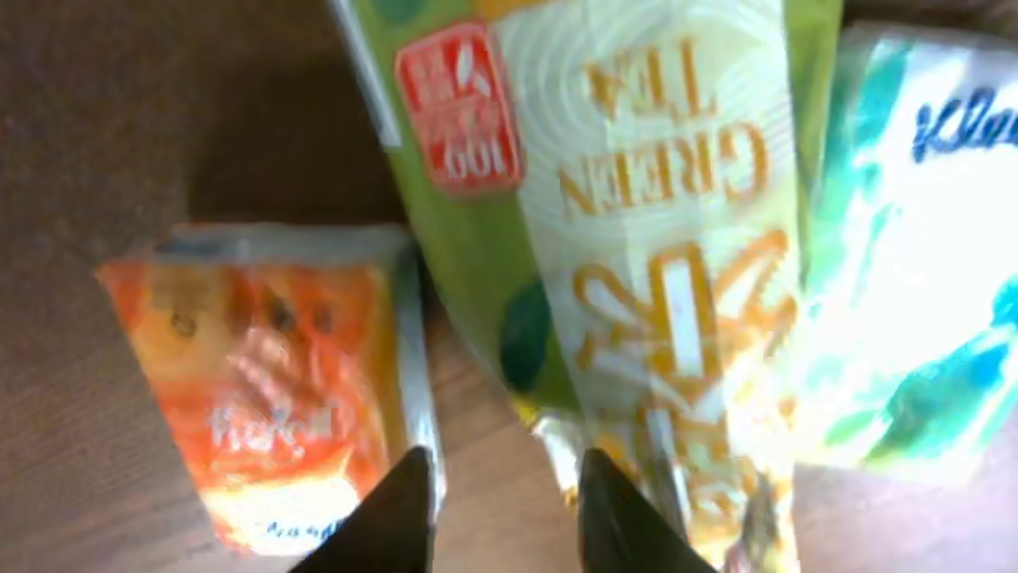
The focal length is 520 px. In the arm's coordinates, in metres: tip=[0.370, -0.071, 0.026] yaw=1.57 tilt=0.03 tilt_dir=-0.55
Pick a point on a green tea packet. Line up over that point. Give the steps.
Green tea packet: pixel (668, 239)
Going straight down, the gripper lands at: (507, 356)
Gap right in the picture ≈ 0.022 m
Gap up in the picture ≈ 0.049 m
Picture right, in the arm's axes = (cos(yaw), sin(yaw)) = (cos(1.57), sin(1.57)) = (0.001, 1.000)
Picture up, in the arm's axes = (-sin(yaw), cos(yaw)) = (-1.000, 0.001)
Move = gap right · picture right + gap up · picture up = 0.022 · (0.001, 1.000) + 0.049 · (-1.000, 0.001) = (-0.049, 0.022) m
Goal = tip + move = (0.370, -0.071) + (-0.049, 0.022) = (0.321, -0.049) m
Length of the move = √((-0.049)² + 0.022²) = 0.054 m
Lined up before the move (within 0.02 m)? 0.054 ≥ 0.02, so no
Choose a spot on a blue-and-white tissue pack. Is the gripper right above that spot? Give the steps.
Blue-and-white tissue pack: pixel (932, 223)
Going straight down, the gripper lands at: (507, 356)
Gap right in the picture ≈ 0.067 m
Gap up in the picture ≈ 0.047 m
Picture right, in the arm's axes = (cos(yaw), sin(yaw)) = (cos(1.57), sin(1.57)) = (0.001, 1.000)
Picture up, in the arm's axes = (-sin(yaw), cos(yaw)) = (-1.000, 0.001)
Move = gap right · picture right + gap up · picture up = 0.067 · (0.001, 1.000) + 0.047 · (-1.000, 0.001) = (-0.047, 0.067) m
Goal = tip + move = (0.370, -0.071) + (-0.047, 0.067) = (0.323, -0.004) m
Length of the move = √((-0.047)² + 0.067²) = 0.082 m
Lined up (within 0.02 m)? 0.082 ≥ 0.02, so no
